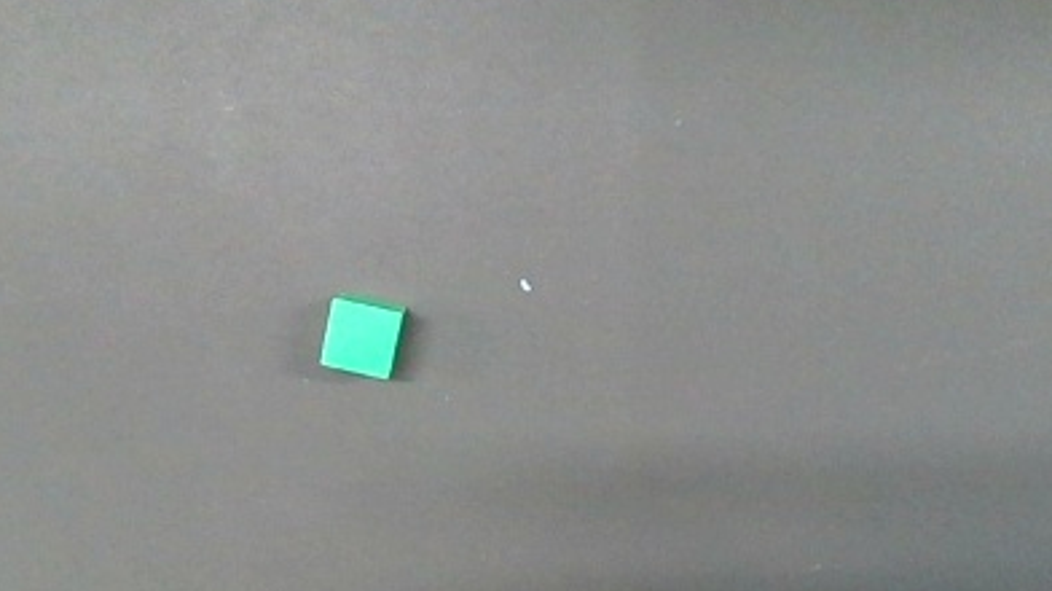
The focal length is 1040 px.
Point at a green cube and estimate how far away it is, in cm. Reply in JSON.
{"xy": [360, 345], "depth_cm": 54.0}
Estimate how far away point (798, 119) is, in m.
0.54
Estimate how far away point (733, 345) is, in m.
0.56
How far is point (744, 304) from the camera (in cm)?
55.6
